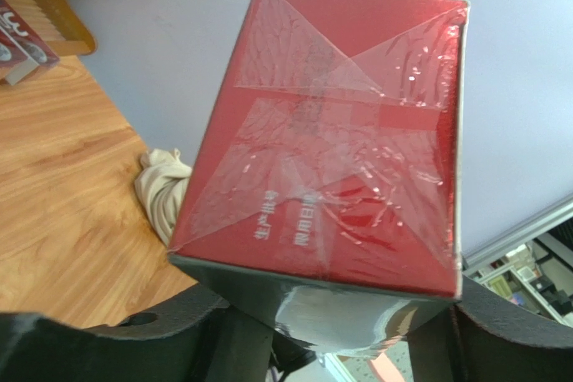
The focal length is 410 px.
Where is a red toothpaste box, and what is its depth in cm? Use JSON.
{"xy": [316, 235], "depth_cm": 6.2}
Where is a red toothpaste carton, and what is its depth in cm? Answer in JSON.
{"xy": [41, 60], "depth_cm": 45.5}
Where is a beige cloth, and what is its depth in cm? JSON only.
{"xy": [160, 182], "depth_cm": 59.0}
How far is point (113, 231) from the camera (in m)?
0.500
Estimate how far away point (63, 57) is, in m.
0.603
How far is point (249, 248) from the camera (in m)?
0.061
